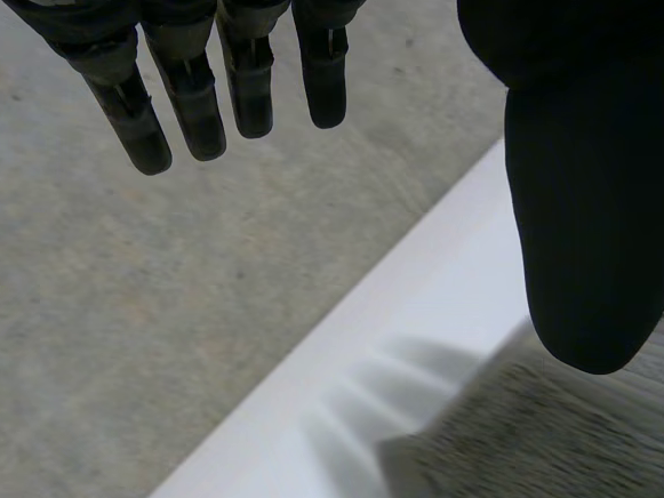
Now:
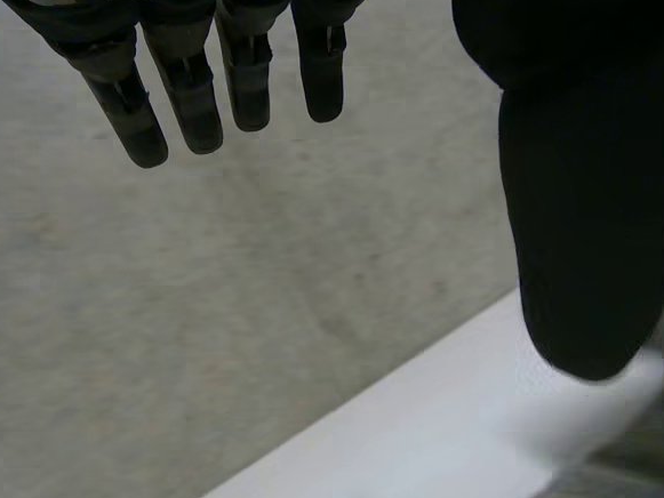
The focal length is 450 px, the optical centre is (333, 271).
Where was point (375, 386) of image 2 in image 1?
[448, 196]
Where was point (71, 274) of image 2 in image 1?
[44, 129]
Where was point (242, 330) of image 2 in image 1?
[276, 160]
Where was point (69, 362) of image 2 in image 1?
[77, 238]
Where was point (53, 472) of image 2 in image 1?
[101, 367]
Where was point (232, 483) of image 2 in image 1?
[313, 336]
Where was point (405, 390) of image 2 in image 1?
[492, 177]
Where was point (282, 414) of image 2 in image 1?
[349, 250]
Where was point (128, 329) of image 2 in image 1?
[137, 184]
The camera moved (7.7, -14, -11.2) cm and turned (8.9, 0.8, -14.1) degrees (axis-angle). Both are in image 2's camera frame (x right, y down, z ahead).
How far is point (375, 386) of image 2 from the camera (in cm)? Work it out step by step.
Match in image 1: (448, 196)
Lens distortion: small
Corrected for the turn = (448, 196) rotated by (-8.9, -0.8, 14.1) degrees = (447, 295)
Disparity in y = 295 - 386 = -91 px
Pixels from centre = 295 - 271 = 24 px
Depth = (focal length * move down - pixels from centre * move ahead) / disparity = (450 * (-14) - 24 * (-11.2)) / (-91) = (-6300 - (-268.8)) / (-91) = -6031.2 / (-91) = 66.3 cm
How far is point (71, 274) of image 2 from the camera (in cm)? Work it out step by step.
Match in image 1: (44, 129)
Lens distortion: small
Corrected for the turn = (44, 129) rotated by (-8.9, -0.8, 14.1) degrees = (82, 138)
Disparity in y = 138 - 274 = -136 px
Pixels from centre = 138 - 271 = -133 px
Depth = (focal length * move down - pixels from centre * move ahead) / disparity = (450 * (-14) - (-133) * (-11.2)) / (-136) = (-6300 - 1489.6) / (-136) = -7789.6 / (-136) = 57.3 cm
